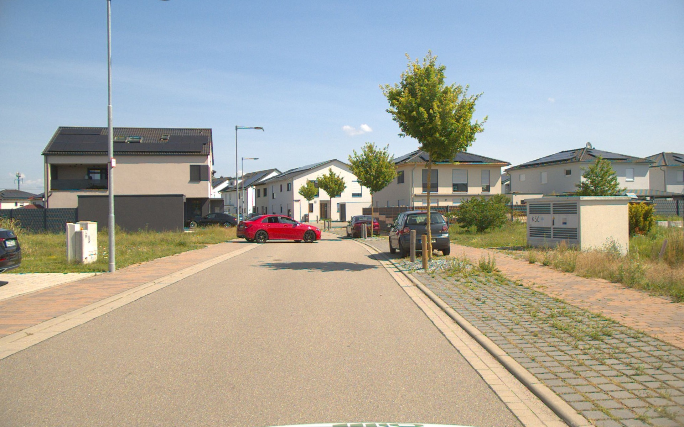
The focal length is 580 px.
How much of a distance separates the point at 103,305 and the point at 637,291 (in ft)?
29.1

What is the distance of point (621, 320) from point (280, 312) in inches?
186

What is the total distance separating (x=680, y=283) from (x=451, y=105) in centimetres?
723

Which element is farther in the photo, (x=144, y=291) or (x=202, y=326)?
(x=144, y=291)

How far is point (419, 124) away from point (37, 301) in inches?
386

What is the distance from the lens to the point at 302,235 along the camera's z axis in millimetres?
30427

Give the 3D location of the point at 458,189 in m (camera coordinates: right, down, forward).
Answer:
(11.26, -1.96, 58.57)

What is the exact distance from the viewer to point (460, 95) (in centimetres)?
1522

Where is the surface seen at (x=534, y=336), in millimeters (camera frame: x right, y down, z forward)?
(2178, 1414, 6715)

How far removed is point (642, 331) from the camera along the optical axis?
6801 mm

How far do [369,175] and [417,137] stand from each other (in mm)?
19083

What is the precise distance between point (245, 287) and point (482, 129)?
759 cm

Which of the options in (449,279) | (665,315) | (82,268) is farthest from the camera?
(82,268)

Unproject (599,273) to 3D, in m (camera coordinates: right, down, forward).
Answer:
(5.25, 1.26, 12.01)

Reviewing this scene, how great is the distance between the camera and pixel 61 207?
161 ft

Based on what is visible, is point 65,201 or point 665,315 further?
point 65,201

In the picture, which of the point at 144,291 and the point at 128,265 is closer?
the point at 144,291

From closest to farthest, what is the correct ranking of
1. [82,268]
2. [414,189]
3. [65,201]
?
1. [82,268]
2. [65,201]
3. [414,189]

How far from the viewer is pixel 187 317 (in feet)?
26.8

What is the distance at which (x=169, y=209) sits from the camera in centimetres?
4845

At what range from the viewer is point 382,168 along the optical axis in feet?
112

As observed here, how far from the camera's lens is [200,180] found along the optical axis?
5142 centimetres

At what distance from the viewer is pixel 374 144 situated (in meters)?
35.4
